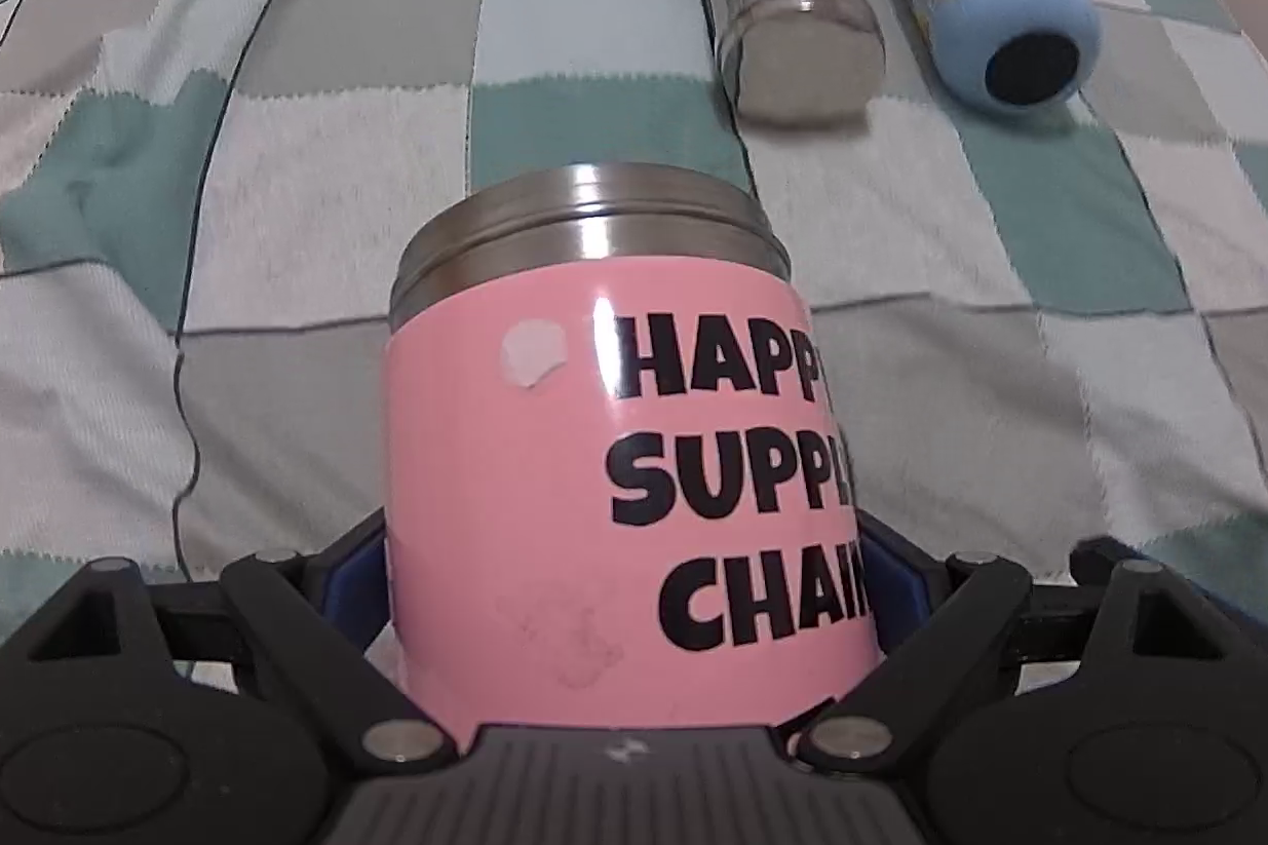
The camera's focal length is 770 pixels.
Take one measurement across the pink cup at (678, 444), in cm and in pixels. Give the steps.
True size ≈ 7.2 cm
Opposite edges: (388, 463), (837, 434)
Size in pixels = √((837 - 388)² + (463 - 434)²) = 450 px
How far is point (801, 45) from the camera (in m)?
0.263
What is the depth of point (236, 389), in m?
0.208
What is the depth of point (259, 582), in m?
0.088
